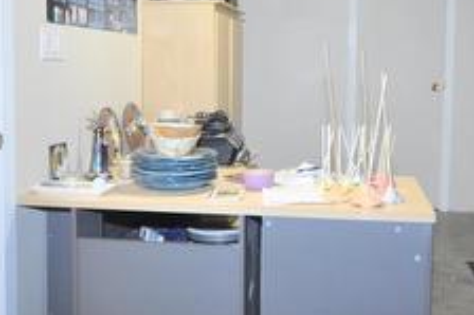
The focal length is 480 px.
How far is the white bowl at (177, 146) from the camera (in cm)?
177.7
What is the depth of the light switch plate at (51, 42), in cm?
181.6
